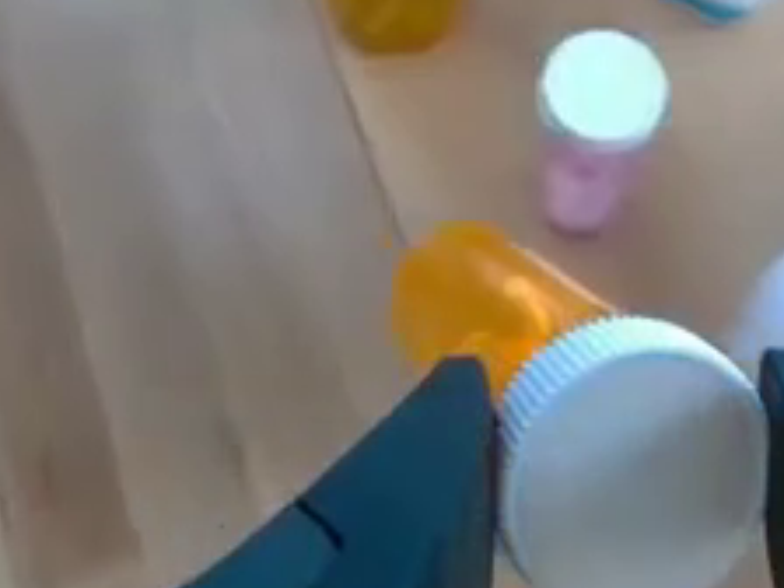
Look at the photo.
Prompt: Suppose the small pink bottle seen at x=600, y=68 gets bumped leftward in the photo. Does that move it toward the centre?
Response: yes

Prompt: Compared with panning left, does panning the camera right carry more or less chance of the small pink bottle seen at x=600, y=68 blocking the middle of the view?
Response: more

